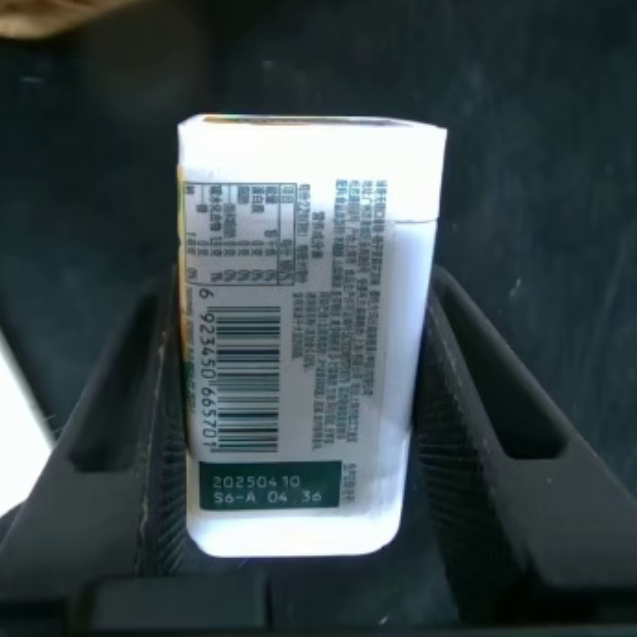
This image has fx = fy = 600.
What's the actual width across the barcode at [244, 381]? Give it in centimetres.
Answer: 1.1
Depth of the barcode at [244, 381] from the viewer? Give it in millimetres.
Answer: 97
